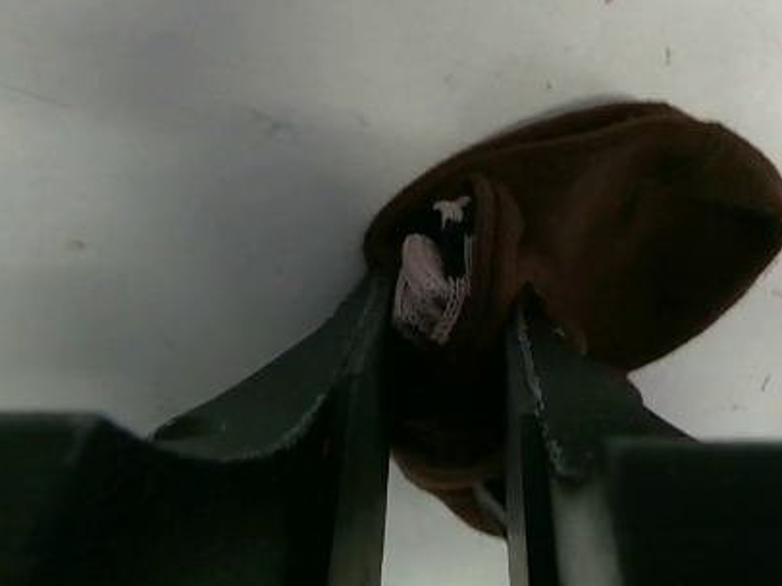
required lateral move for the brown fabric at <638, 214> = right
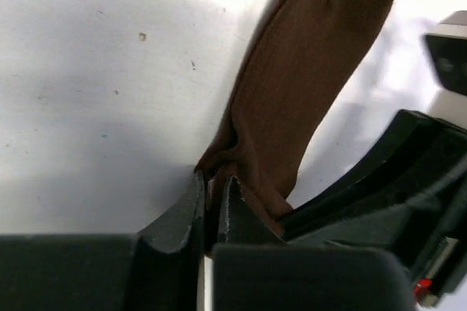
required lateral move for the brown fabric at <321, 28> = right
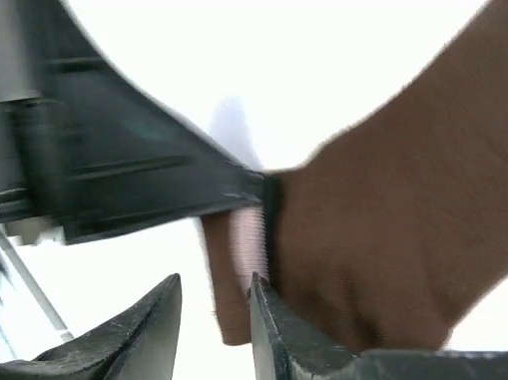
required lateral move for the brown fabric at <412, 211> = right
